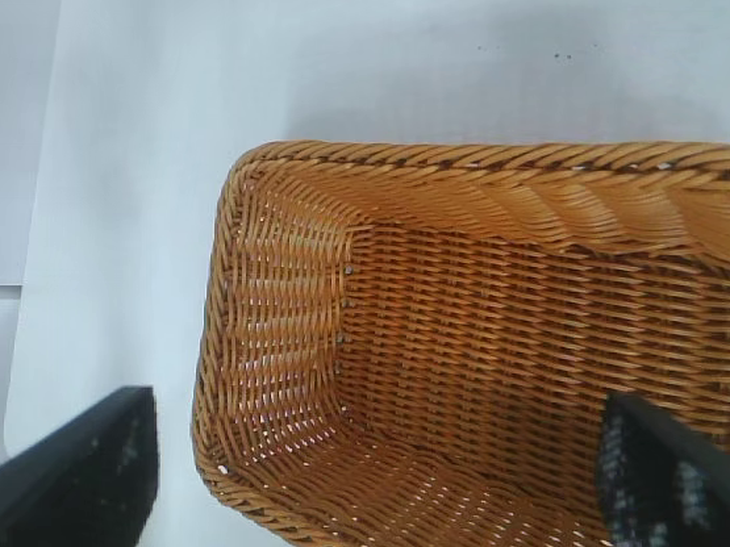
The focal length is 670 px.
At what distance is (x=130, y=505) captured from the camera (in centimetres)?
11.0

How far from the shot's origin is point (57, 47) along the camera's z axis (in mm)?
648

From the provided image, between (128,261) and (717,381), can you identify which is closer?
(717,381)

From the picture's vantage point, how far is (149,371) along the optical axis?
0.55 metres

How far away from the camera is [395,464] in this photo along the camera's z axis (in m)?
0.36

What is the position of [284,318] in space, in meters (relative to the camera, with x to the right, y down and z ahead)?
(-0.046, 0.026, 0.387)

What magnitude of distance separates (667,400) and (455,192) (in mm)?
123

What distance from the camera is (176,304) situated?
1.710 ft

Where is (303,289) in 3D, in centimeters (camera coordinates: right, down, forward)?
(-3.6, 1.0, 39.0)

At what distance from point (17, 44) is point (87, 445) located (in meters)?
0.64

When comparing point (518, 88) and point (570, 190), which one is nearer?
point (570, 190)

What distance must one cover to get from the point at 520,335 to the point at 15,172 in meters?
0.53

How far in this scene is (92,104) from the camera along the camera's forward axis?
2.004ft

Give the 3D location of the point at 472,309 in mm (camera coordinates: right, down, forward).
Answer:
(54, 19, 341)

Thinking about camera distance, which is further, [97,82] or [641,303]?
[97,82]

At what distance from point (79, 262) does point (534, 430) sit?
46.4 centimetres

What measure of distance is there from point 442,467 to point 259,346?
0.395ft

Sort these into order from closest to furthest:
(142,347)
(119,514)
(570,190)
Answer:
(119,514) < (570,190) < (142,347)

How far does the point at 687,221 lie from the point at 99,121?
1.696 ft

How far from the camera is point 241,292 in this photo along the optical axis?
369 millimetres

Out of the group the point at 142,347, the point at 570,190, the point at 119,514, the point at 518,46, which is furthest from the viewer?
the point at 142,347

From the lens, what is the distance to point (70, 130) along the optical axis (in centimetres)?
63.7

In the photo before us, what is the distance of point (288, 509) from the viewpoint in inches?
12.73
